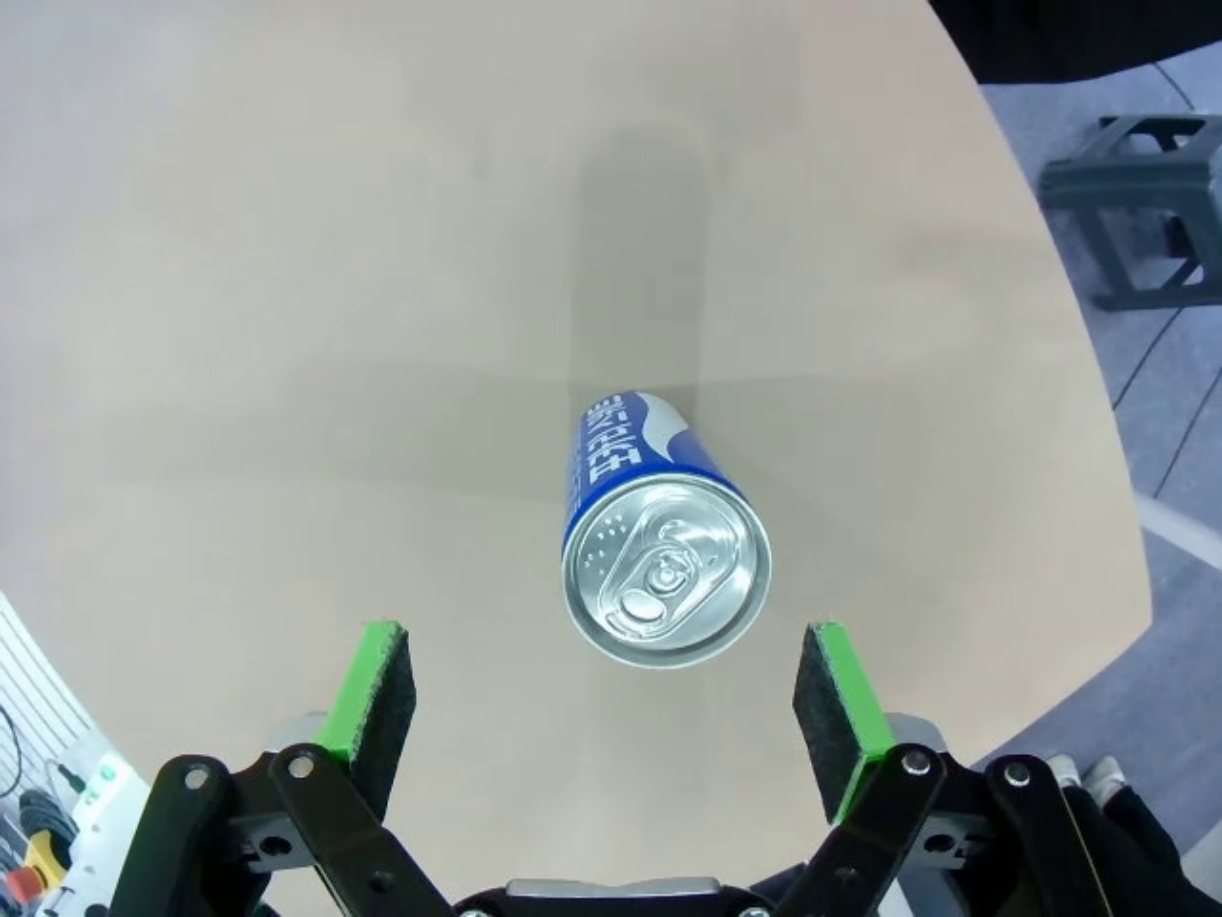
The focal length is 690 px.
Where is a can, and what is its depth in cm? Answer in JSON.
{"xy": [663, 554], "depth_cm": 16.8}
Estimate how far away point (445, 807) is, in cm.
34.1
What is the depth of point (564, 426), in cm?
29.0
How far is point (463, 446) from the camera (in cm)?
29.0
